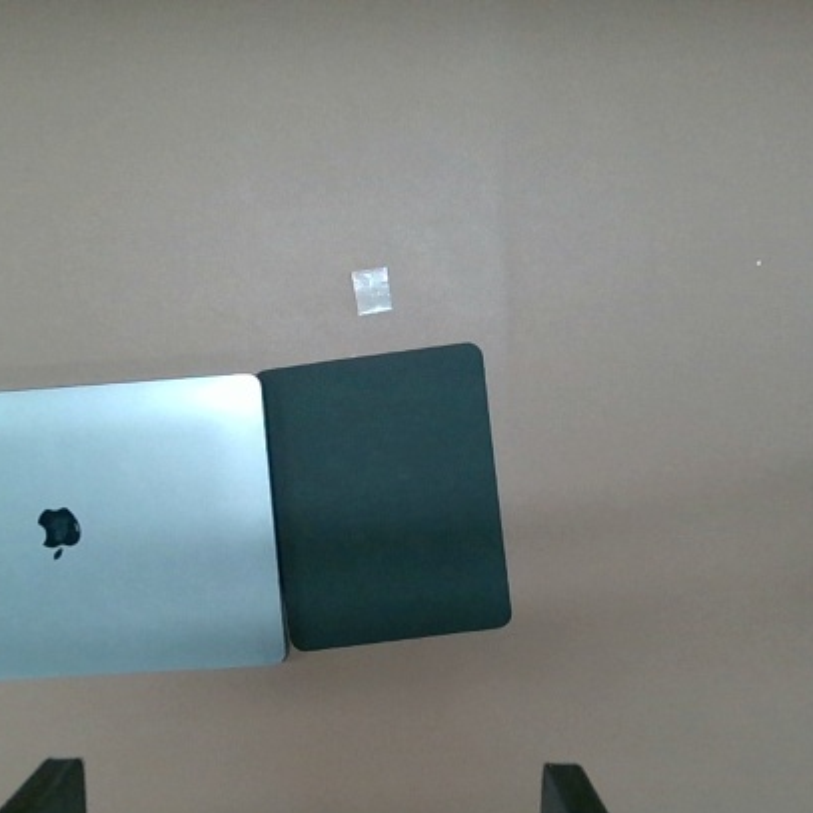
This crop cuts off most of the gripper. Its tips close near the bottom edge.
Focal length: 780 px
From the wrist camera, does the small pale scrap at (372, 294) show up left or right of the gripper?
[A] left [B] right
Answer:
[B] right
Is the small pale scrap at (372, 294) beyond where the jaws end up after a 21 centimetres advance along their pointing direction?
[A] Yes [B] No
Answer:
[A] Yes
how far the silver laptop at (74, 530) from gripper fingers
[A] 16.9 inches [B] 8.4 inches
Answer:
[A] 16.9 inches
